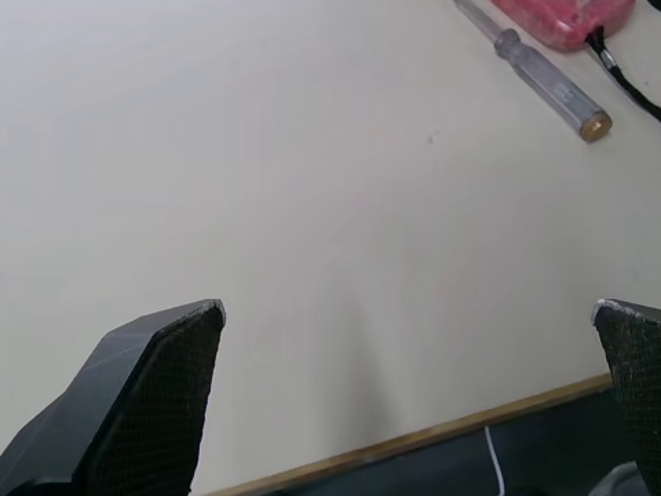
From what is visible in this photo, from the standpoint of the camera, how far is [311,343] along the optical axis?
19.6 centimetres

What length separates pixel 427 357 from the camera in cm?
19.0

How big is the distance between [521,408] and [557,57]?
0.557ft

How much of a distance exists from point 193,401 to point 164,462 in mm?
14

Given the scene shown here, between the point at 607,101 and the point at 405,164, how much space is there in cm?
9.8

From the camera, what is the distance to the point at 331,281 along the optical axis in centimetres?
20.7

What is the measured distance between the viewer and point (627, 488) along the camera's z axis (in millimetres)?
440

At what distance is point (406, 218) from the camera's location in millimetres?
218

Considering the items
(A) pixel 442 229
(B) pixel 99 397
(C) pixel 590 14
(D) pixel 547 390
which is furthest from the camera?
(C) pixel 590 14

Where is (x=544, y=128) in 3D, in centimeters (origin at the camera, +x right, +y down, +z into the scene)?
(9.4, -5.2, 23.5)

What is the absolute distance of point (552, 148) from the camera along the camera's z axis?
0.754ft

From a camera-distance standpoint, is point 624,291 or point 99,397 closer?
point 99,397

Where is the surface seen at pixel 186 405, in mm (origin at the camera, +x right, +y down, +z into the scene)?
(-22, 24, 83)

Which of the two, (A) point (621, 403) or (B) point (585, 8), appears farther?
(B) point (585, 8)

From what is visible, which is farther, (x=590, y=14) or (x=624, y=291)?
(x=590, y=14)

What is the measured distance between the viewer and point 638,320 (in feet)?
0.281

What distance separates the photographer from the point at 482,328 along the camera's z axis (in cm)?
19.3

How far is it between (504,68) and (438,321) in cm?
13.0

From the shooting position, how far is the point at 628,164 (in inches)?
8.74

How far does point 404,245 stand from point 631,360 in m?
0.128

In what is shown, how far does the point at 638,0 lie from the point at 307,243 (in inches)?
8.39

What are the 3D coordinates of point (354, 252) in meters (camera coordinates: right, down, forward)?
(0.010, 0.002, 0.212)

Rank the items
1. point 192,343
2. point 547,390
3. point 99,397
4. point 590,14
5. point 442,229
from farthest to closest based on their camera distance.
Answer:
point 590,14 > point 442,229 > point 547,390 > point 192,343 > point 99,397
